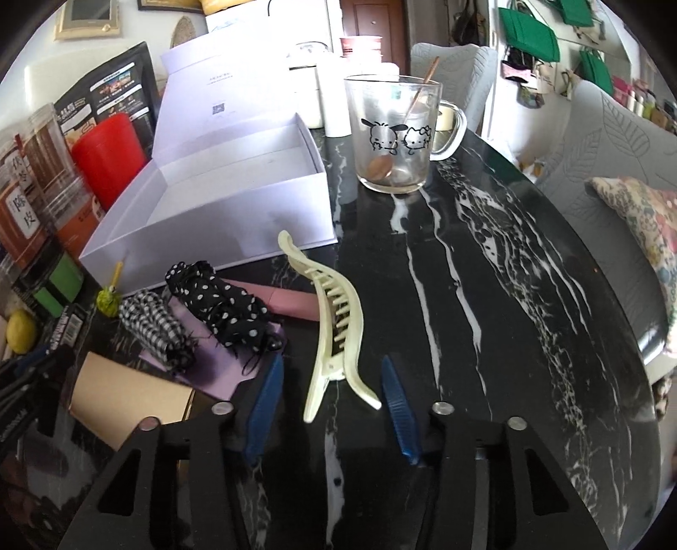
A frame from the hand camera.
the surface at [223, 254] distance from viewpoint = 183 mm
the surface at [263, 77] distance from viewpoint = 290 mm
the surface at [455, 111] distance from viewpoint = 190 mm
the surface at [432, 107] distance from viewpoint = 162 mm
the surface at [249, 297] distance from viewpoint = 127 mm
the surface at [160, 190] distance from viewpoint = 298 mm
